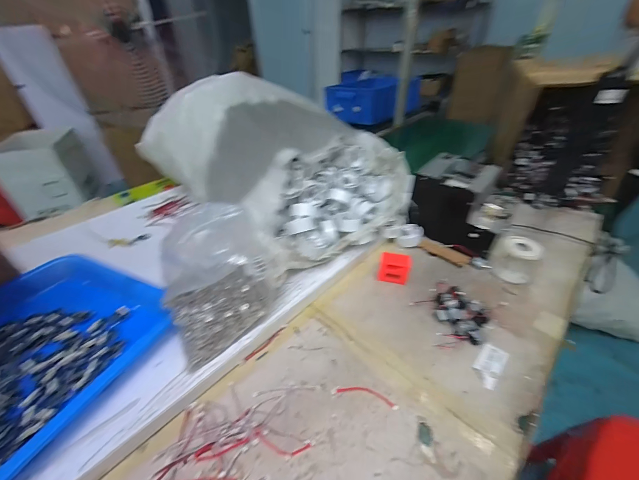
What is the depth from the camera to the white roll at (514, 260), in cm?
51.9
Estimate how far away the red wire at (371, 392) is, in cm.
38.2
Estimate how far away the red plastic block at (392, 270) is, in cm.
53.3
